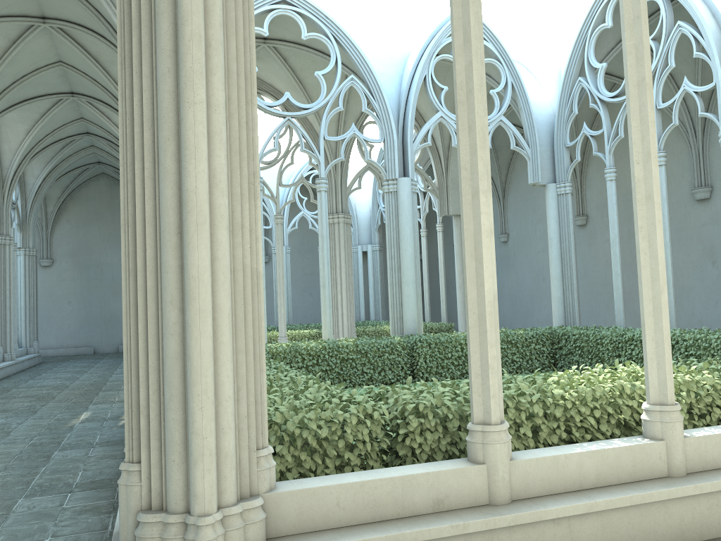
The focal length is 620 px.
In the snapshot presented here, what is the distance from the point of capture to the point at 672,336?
965cm

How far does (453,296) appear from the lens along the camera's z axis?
2833 centimetres

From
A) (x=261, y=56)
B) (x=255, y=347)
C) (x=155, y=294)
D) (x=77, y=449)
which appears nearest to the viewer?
(x=155, y=294)

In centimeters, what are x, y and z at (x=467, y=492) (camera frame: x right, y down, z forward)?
(61, 125, 353)

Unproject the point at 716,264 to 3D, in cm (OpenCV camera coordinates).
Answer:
(856, -14, 1501)

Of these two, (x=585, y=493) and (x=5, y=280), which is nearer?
(x=585, y=493)

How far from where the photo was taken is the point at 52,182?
22.7 meters

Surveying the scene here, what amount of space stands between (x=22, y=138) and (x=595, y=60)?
15672 mm

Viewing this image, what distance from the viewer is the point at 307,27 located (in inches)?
521

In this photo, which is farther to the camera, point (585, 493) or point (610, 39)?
point (610, 39)

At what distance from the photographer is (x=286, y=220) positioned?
25.3 m

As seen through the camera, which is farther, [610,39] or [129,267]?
[610,39]

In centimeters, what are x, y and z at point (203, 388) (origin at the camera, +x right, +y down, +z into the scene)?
(-73, 55, 291)

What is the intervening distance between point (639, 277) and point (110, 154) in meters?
22.2

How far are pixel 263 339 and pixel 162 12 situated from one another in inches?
67.5

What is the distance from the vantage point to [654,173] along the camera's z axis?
13.5 ft

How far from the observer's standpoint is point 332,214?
17.0 m

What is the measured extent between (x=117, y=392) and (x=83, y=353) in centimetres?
1533

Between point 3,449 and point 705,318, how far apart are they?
49.3 feet

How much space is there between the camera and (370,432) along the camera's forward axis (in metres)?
4.01

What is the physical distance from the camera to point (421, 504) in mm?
3441

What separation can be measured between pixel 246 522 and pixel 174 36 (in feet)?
7.87

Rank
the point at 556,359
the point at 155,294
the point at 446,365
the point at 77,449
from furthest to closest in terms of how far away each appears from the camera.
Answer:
the point at 556,359
the point at 446,365
the point at 77,449
the point at 155,294
